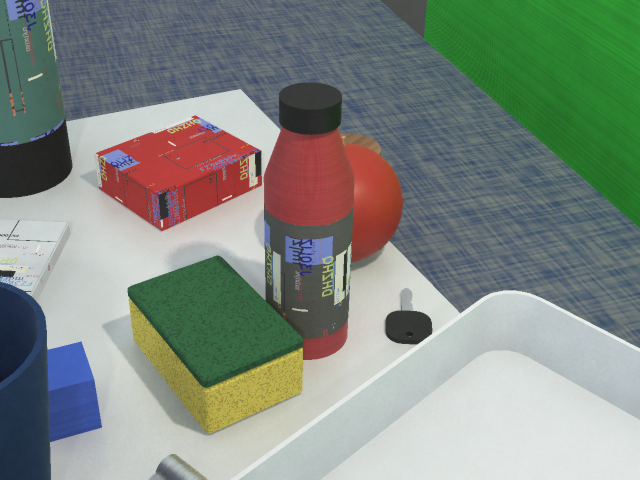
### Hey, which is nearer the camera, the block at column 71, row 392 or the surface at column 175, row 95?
the block at column 71, row 392

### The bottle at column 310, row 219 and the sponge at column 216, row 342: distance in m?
0.076 m

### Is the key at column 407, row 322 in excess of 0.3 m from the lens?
yes

